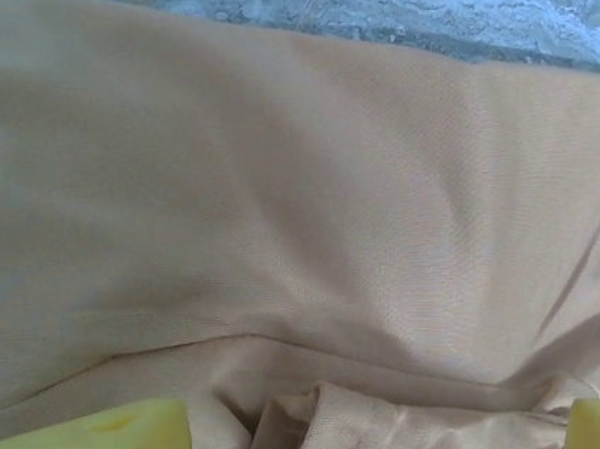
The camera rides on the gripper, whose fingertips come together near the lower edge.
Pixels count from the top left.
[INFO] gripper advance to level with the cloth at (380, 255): 7.0 cm.
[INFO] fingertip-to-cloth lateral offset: 0.1 cm to the right.
